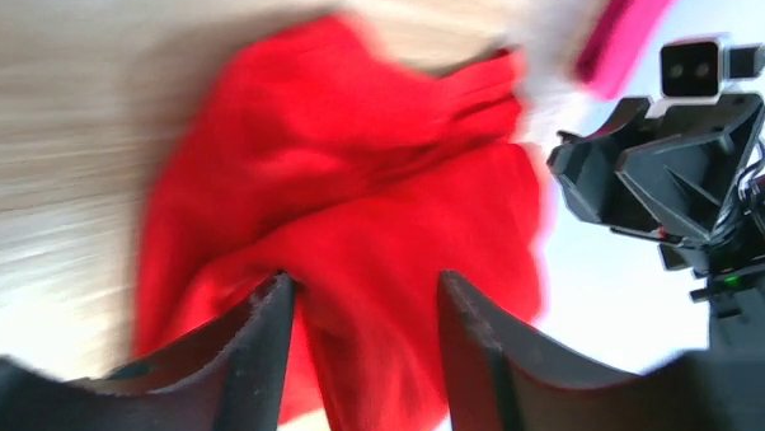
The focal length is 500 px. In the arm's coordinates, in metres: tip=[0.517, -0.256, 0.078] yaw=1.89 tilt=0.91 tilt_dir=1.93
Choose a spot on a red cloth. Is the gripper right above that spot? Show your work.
Red cloth: pixel (343, 169)
Spot straight below the gripper: (255, 195)
Gap right in the image ~ 0.042 m
Gap up in the image ~ -0.019 m (measured parallel to the ground, though from here the point appears above the landing spot)
Image right, in the arm's axes = (cos(yaw), sin(yaw)) = (cos(1.89), sin(1.89)) = (-0.314, 0.949)
Image up, in the arm's axes = (-sin(yaw), cos(yaw)) = (-0.949, -0.314)
Move = gap right * image right + gap up * image up = 0.042 * (-0.314, 0.949) + (-0.019) * (-0.949, -0.314) = (0.005, 0.046) m
Goal = tip + move = (0.517, -0.256) + (0.005, 0.046) = (0.522, -0.210) m
Length of the move = sqrt(0.005**2 + 0.046**2) = 0.046 m
Lined up (within 0.02 m)? 0.046 >= 0.02, so no
